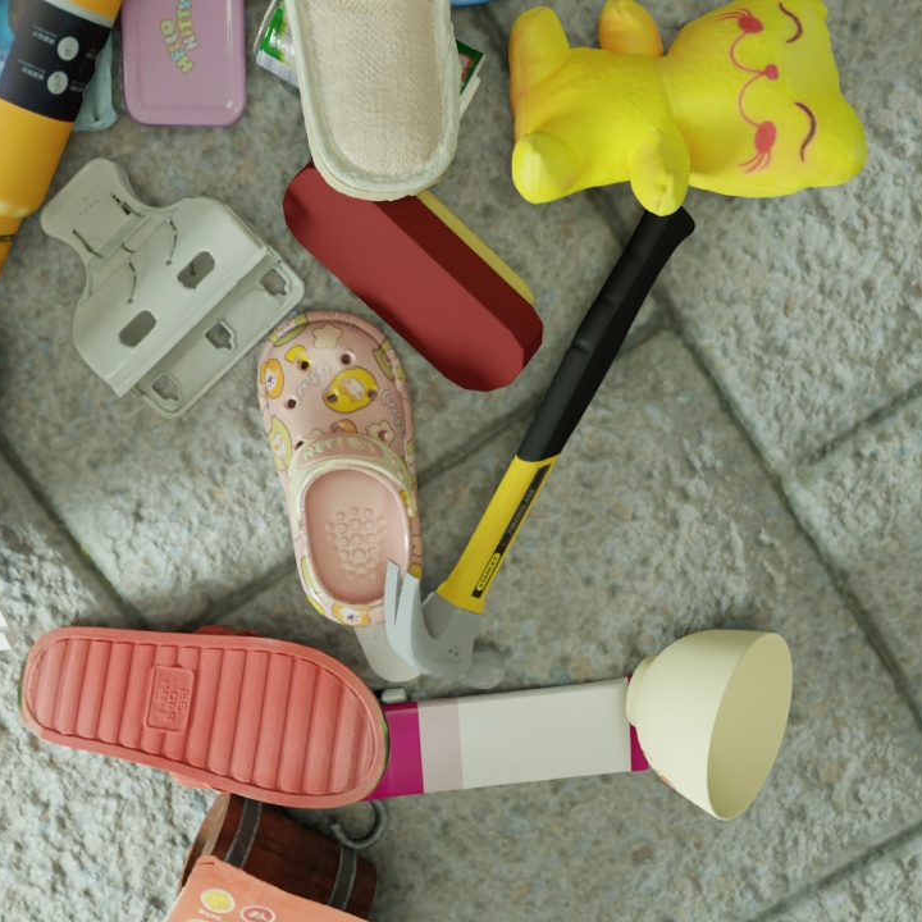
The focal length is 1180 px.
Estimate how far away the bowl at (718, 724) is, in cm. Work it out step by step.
Edges: (721, 629), (721, 820)
Physical size parallel to the image plane ≈ 12.1 cm
Size in pixels = 820 - 629 = 191 px
Depth = focal length × physical size / size in pixels = 1180 × 12.1 / 191 = 74.8 cm
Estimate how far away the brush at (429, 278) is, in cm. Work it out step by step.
Edges: (306, 165), (524, 367)
Physical size parallel to the image plane ≈ 17.5 cm
Size in pixels = √((524 - 306)² + (367 - 165)²) = 297 px
Depth = focal length × physical size / size in pixels = 1180 × 17.5 / 297 = 69.5 cm
